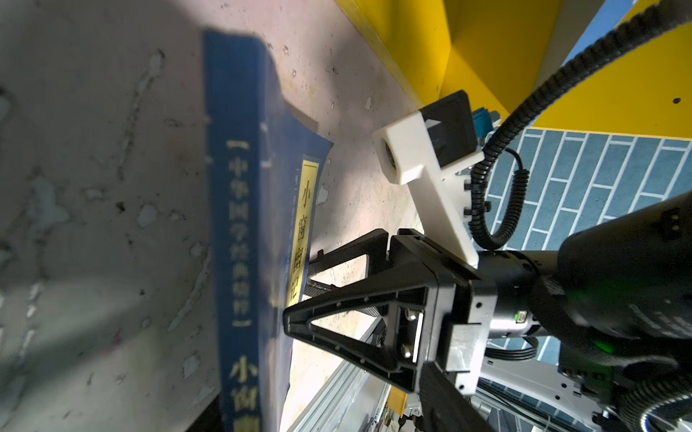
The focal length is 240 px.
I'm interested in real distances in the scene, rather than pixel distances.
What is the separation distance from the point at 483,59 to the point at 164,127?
0.42 metres

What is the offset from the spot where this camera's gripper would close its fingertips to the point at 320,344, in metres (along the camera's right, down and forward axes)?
(-0.008, 0.005, 0.041)

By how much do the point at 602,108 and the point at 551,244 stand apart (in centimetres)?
43.7

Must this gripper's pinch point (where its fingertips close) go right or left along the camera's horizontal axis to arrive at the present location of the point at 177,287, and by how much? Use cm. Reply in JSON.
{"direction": "left", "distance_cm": 6.7}

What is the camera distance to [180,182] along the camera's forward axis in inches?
3.76

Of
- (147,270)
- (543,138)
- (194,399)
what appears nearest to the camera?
(147,270)

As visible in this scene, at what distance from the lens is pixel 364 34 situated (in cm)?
17.9

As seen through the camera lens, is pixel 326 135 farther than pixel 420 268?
Yes

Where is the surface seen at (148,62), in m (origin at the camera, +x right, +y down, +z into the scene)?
(-0.062, -0.054, 0.080)

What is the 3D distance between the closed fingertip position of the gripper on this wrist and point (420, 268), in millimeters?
69

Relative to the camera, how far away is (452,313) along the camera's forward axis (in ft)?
0.41

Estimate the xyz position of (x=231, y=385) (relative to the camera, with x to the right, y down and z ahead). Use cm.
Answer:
(-2.3, 3.1, 5.5)

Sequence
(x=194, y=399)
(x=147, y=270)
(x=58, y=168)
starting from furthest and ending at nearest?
(x=194, y=399) → (x=147, y=270) → (x=58, y=168)

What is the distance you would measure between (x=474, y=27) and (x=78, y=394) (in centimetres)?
50.6

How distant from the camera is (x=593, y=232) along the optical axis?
0.401 feet

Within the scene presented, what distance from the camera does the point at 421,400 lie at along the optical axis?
89 millimetres

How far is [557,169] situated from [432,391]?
76.9 centimetres

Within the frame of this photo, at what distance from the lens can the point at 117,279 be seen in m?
0.09

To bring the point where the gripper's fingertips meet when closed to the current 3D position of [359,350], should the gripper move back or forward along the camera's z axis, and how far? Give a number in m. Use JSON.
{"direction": "forward", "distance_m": 0.041}

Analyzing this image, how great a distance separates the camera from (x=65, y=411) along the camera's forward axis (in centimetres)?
8.3

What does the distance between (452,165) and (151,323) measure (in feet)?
0.52

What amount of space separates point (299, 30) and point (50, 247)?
0.14 meters

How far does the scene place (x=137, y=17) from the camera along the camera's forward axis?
2.99 inches

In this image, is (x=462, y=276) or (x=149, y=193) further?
(x=462, y=276)

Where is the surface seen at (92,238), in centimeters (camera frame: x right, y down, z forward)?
(-7.9, 0.0, 7.8)

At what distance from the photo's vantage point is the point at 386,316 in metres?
0.15

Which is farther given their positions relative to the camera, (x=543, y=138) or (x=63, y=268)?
(x=543, y=138)
